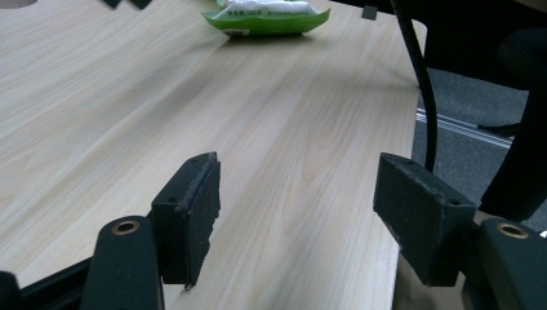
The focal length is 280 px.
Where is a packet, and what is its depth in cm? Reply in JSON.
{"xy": [268, 16], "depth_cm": 30.7}
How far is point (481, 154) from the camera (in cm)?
113.8
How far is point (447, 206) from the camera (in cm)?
6.9
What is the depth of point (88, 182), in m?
0.190
